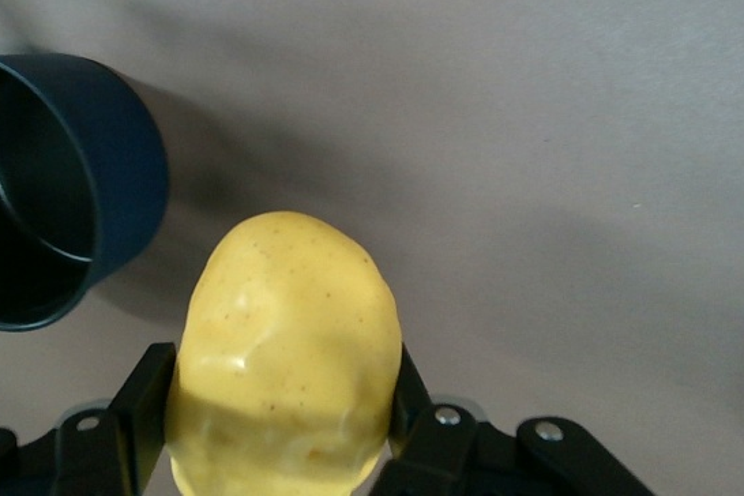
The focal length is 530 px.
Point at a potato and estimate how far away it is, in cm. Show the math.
Position in the image: (289, 356)
Edge pixels: (181, 344), (393, 380)
Span in pixels = √((393 − 181)² + (380 − 344)²) = 215 px
Physical span ≈ 5.6 cm
Distance from the camera = focal length × physical span ÷ span in pixels = 530 × 5.6 ÷ 215 = 13.8 cm
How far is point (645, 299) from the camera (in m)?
0.289
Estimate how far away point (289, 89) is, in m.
0.318
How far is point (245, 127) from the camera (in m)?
0.332
